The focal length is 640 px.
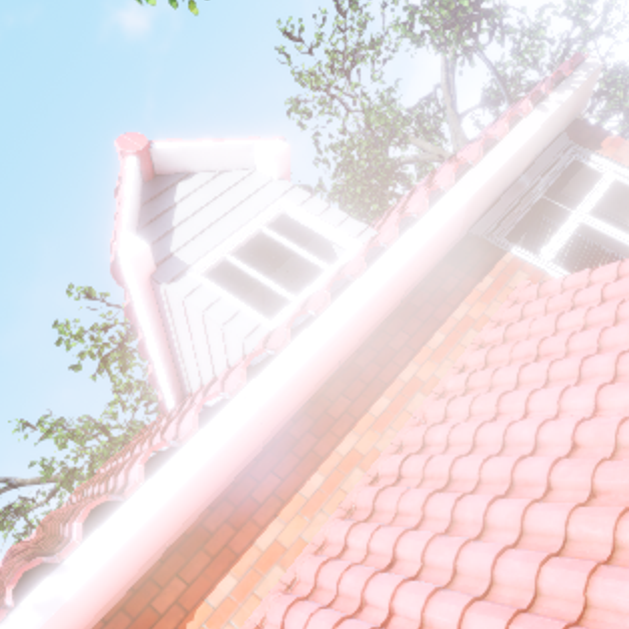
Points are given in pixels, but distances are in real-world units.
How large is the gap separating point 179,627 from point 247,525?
806 millimetres

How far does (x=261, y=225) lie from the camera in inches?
267

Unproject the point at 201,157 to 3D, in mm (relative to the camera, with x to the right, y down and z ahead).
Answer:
(-1207, -1693, 7082)

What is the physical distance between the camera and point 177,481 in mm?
4302

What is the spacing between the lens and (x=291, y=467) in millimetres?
5039

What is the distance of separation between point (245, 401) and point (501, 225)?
364 centimetres

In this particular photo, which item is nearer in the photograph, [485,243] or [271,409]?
[271,409]

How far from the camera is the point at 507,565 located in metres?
3.19

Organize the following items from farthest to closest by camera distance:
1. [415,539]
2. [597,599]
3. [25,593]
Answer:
[25,593] → [415,539] → [597,599]

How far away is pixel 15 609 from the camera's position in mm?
3803

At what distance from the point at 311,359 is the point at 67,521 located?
2.23 meters

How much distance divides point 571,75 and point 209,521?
649cm

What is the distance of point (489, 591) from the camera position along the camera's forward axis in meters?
3.21

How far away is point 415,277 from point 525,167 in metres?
2.34

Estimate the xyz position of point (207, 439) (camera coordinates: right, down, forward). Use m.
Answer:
(-0.74, 0.88, 4.50)

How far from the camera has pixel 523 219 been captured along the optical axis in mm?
7154

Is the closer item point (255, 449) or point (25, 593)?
point (25, 593)

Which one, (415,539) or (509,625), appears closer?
(509,625)

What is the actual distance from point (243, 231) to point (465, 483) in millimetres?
3646

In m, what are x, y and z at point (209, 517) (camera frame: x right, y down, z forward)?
(-0.77, 1.52, 4.78)

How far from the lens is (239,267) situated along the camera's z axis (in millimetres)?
6460

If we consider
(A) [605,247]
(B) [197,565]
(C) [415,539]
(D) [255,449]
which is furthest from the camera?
(A) [605,247]

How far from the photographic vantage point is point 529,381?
15.3 ft
